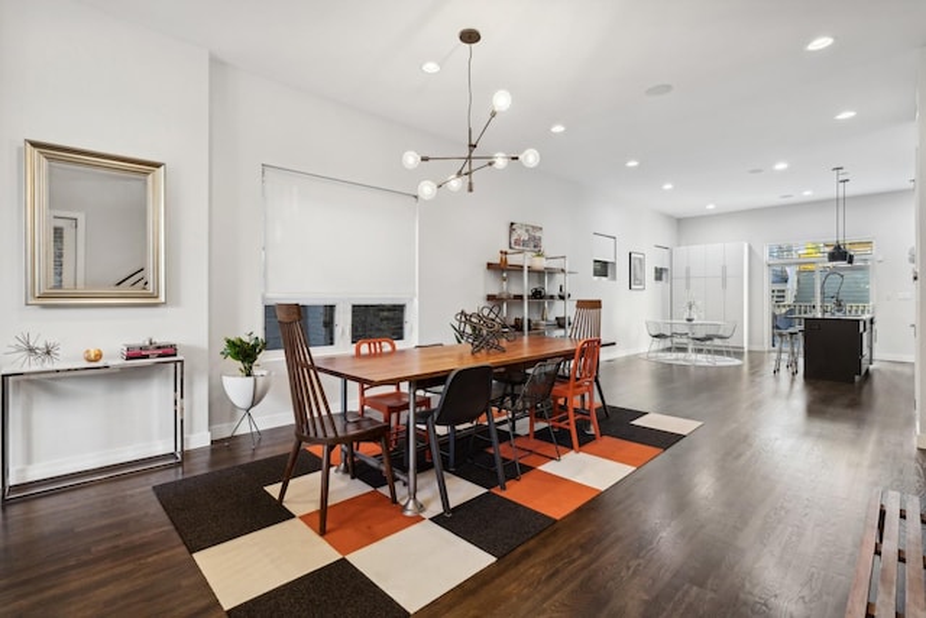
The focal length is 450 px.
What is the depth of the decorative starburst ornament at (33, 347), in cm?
284.0
